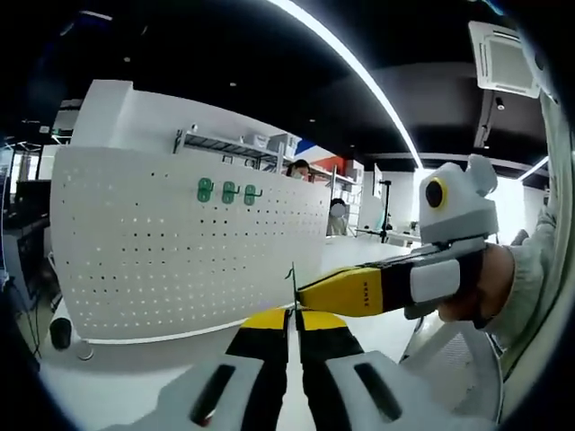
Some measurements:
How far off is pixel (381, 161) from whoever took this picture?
about 509cm

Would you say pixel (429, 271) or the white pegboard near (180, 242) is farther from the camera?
the white pegboard near (180, 242)

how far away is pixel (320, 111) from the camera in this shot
about 294cm

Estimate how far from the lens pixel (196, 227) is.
about 32cm

